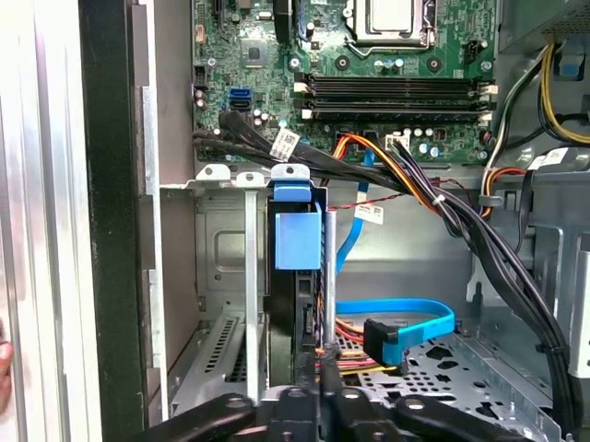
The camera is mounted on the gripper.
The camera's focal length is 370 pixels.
[request] Need depth of the point at (146, 388) from the camera. A rough figure will do. Spell it out.
[reply] one hundred fifty-seven millimetres
[request] Need depth of the point at (497, 48) from the camera. A rough figure will do. Spell it out.
[reply] three hundred four millimetres
[request] Need depth of the point at (342, 80) from the camera. A rough figure will do. Spell it out.
[reply] two hundred eighty-seven millimetres
